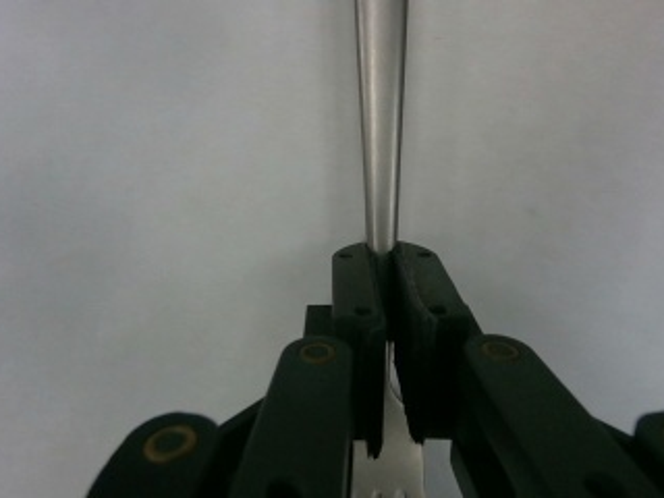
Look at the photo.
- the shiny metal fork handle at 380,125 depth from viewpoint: 9.2 cm
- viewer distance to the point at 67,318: 11.2 cm
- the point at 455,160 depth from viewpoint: 11.1 cm
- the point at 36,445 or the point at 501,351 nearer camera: the point at 501,351
